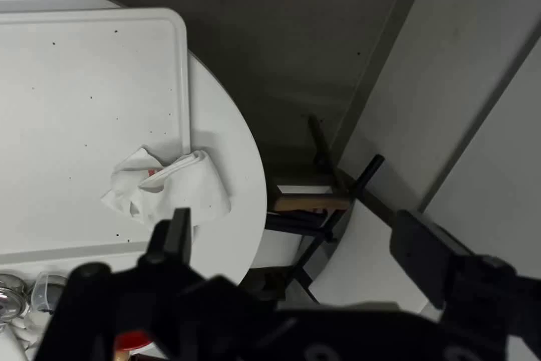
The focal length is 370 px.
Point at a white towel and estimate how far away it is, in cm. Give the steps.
Pixel: (154, 189)
Opposite edges: (111, 185), (225, 190)
Size in the image = √((225 - 111)² + (190 - 185)²) = 114 px
Actual size ≈ 19.3 cm
Depth = focal length · actual size / size in the image = 370 · 19.3 / 114 = 62.6 cm
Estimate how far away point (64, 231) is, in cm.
69.5
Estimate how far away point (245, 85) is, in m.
1.38
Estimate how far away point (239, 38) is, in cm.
128.1
